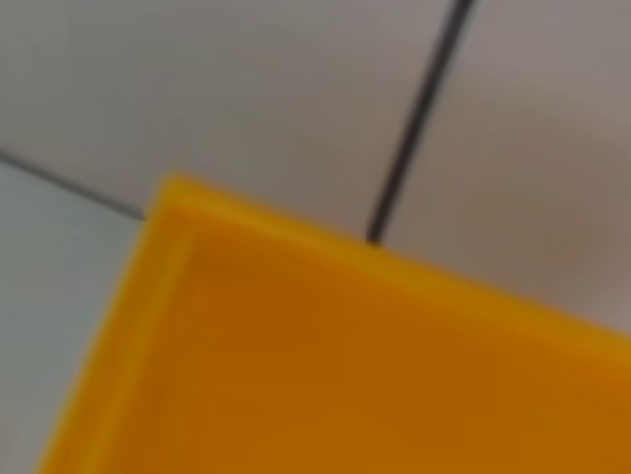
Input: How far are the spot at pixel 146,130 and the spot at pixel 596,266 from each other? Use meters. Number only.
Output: 0.133
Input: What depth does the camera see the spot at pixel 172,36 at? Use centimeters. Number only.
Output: 38.1
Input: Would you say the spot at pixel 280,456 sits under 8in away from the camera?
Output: no
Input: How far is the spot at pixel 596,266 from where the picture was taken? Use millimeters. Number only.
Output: 393
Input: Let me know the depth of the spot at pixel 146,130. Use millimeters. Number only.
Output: 413
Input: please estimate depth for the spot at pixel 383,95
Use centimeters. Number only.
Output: 37.2
